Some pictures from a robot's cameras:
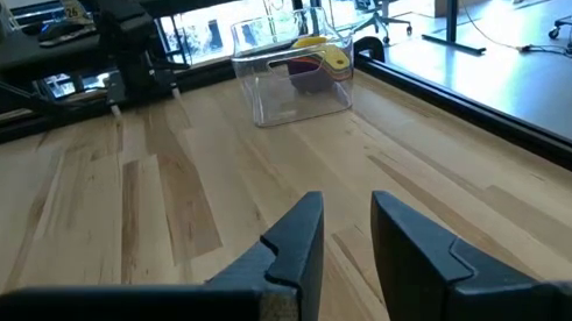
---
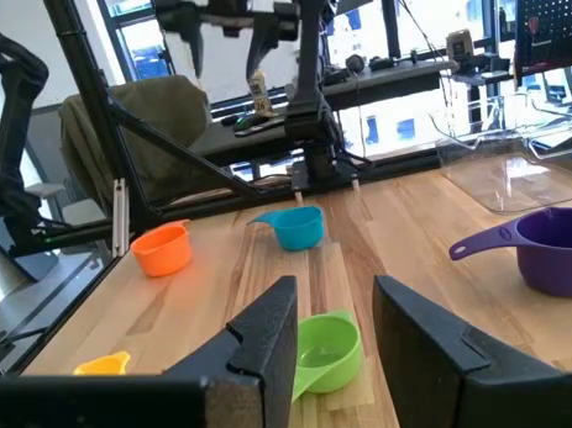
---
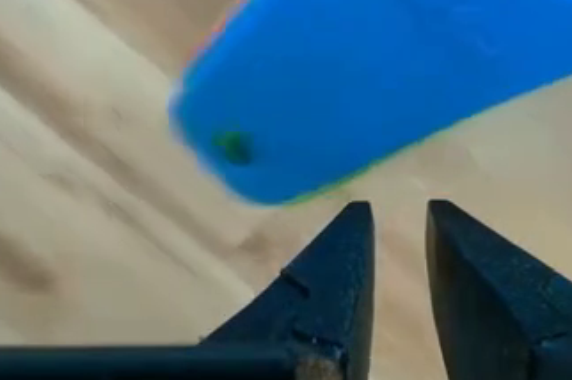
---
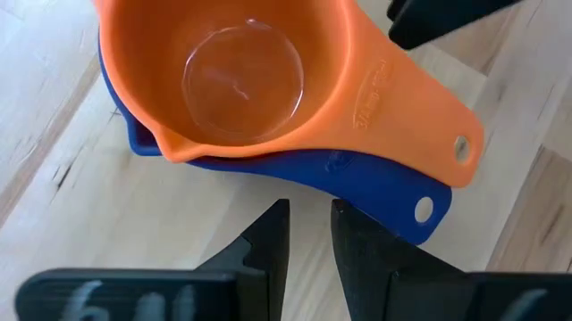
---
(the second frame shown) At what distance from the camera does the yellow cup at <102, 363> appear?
372 mm
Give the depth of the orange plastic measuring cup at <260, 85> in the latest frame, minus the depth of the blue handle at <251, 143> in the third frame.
27 mm
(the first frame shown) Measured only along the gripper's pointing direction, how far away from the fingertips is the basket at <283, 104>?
434 mm
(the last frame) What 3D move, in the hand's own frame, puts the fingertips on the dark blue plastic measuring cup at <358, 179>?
right: 13 mm, then up: 17 mm, then back: 7 mm
